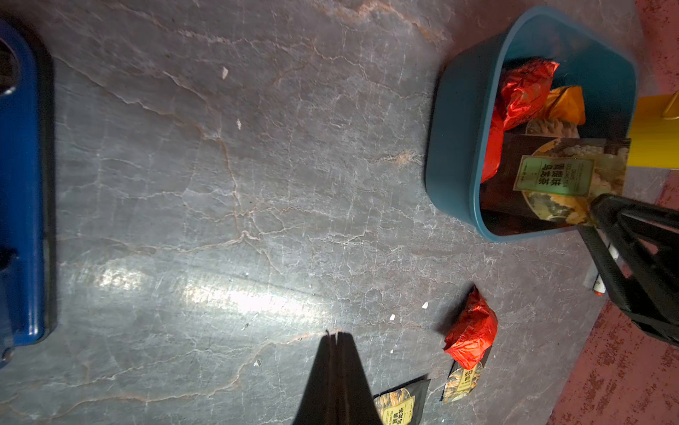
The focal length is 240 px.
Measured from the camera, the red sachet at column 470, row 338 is 280 millimeters away.
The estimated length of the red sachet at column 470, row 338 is 75 millimeters.
